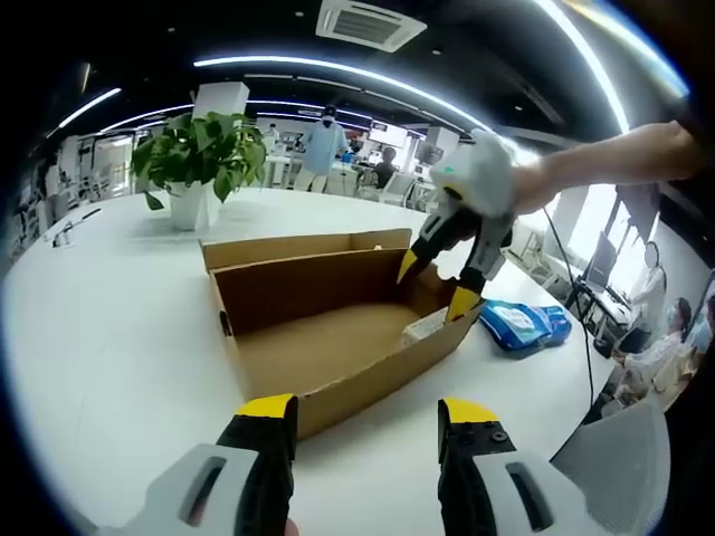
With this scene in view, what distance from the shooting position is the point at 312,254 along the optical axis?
17.01 inches

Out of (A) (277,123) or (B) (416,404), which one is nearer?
(B) (416,404)

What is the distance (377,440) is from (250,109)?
6.942 m

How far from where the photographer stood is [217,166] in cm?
37.9

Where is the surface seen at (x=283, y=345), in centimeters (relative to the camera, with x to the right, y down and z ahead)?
(-10.0, 6.3, 25.7)

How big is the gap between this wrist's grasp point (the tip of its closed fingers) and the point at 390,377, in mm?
87

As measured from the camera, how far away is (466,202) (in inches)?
8.10

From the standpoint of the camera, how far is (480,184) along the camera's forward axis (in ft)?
0.595

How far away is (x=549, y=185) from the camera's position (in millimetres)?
190

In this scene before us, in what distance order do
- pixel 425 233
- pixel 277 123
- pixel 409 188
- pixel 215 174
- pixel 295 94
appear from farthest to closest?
pixel 277 123
pixel 295 94
pixel 409 188
pixel 215 174
pixel 425 233

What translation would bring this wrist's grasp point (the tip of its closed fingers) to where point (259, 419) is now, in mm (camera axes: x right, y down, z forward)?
(-37, -4, -55)

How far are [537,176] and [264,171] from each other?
601 millimetres

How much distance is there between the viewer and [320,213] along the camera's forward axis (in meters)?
0.742

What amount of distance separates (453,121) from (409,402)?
18.971 ft

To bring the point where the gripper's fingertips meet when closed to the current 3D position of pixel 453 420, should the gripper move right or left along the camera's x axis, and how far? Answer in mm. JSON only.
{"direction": "right", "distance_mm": 38}

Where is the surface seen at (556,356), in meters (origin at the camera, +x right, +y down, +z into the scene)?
(0.404, 0.141, 0.373)

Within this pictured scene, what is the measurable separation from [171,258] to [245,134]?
0.340m

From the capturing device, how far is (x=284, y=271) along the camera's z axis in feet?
0.821

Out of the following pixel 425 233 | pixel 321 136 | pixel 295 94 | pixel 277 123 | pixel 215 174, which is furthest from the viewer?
pixel 277 123

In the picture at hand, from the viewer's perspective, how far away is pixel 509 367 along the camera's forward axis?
31.8cm

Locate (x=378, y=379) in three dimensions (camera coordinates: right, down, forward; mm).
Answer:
(8, 72, 185)

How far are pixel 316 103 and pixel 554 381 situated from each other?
645.9 centimetres

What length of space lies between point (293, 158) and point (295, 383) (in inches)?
120.31

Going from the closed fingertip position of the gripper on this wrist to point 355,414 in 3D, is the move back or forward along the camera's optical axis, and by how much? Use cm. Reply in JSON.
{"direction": "forward", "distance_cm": 8.5}

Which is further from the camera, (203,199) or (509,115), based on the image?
(509,115)

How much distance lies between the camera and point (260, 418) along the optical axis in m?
0.070

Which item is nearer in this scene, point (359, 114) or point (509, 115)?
point (509, 115)
